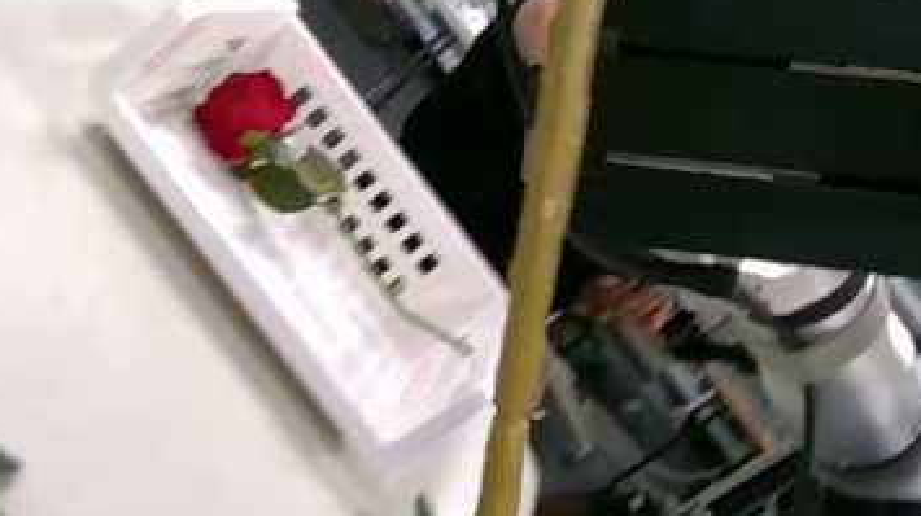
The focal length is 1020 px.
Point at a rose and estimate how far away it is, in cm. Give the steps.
Pixel: (227, 117)
Edge pixels: (208, 146), (279, 81)
Size in pixels = √((279 − 208)² + (146 − 81)²) = 96 px
Physical size ≈ 8.1 cm
Depth = focal length × physical size ÷ size in pixels = 1020 × 8.1 ÷ 96 = 86.1 cm
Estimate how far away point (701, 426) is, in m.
4.339
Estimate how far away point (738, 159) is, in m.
0.226
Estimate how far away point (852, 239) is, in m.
0.224
